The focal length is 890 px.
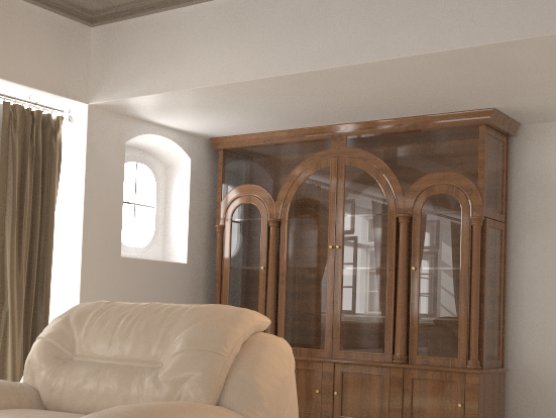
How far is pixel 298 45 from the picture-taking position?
5.43 metres

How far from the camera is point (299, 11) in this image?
5.46 m

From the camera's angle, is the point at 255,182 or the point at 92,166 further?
the point at 255,182

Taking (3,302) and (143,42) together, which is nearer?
(3,302)

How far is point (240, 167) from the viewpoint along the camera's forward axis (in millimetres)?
7326

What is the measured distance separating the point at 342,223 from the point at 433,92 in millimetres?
1346

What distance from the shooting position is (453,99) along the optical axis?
6.01m

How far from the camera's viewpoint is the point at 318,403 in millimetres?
6643

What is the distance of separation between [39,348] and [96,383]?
388mm

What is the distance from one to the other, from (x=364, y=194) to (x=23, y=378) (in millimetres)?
3627

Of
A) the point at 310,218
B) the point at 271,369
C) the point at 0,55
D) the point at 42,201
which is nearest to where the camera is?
the point at 271,369

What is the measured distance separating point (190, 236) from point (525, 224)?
2.56 metres

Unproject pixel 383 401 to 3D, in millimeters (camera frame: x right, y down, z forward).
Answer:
(749, 1364, 6375)

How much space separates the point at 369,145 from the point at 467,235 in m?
1.01

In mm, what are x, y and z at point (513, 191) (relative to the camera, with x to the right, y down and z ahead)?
(1691, -120, 6707)

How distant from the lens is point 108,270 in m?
6.42

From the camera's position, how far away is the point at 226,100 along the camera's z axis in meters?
6.13

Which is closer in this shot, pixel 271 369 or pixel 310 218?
pixel 271 369

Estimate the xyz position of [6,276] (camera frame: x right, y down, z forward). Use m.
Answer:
(-1.78, 0.44, 5.72)

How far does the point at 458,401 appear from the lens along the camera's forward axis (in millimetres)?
6096

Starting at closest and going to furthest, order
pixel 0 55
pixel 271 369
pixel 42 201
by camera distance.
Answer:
pixel 271 369, pixel 0 55, pixel 42 201

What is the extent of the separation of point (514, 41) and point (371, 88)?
1.16 metres

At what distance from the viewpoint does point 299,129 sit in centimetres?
700
